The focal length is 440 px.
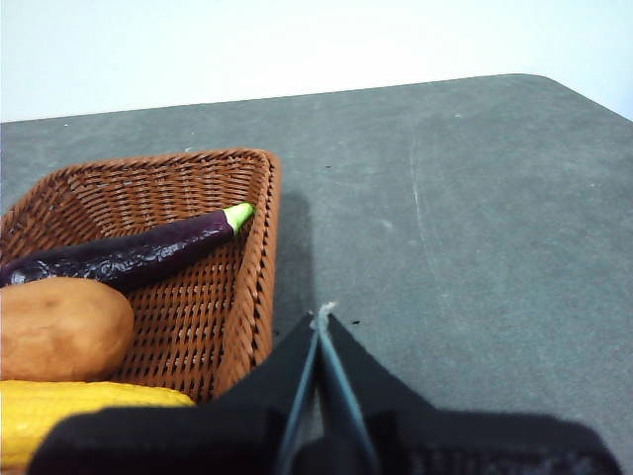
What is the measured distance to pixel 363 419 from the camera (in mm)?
74

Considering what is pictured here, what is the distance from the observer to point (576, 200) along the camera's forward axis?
15.45 inches

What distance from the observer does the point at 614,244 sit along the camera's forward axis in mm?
338

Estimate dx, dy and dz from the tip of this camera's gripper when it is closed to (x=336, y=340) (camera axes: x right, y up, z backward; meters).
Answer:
(0.003, 0.001, 0.027)

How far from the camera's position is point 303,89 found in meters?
0.702

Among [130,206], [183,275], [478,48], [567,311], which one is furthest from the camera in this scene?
[478,48]

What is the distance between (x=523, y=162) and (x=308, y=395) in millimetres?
433

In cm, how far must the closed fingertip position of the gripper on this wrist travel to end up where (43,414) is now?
14.2

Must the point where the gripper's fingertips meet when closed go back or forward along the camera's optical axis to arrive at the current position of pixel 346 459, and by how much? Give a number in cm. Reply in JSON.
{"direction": "back", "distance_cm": 4.7}

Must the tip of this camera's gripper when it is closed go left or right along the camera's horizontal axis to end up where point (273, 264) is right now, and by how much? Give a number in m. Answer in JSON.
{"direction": "left", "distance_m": 0.029}

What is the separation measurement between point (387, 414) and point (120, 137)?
0.640 metres

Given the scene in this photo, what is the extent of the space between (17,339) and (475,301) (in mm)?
262

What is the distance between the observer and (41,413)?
19.1 cm

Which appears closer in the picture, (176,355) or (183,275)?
(176,355)

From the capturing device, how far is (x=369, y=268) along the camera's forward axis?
33.8cm

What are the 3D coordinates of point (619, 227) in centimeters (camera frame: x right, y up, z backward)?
(23.4, 0.7, -35.5)

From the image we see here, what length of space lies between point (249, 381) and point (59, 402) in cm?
15.4

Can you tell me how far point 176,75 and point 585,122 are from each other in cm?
56.1

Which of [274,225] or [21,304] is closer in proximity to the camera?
[21,304]

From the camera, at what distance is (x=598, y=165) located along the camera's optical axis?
1.445 ft

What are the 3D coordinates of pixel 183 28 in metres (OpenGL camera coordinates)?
(-0.200, 0.295, -0.636)

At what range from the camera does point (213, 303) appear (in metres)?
0.302

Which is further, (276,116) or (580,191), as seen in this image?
(276,116)

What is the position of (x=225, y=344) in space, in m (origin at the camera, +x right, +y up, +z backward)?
(-0.058, -0.064, -0.263)

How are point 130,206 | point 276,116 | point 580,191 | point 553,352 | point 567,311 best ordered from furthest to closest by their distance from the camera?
point 276,116, point 580,191, point 130,206, point 567,311, point 553,352

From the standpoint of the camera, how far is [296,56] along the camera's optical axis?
0.671 m

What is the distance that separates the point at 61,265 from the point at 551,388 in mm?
292
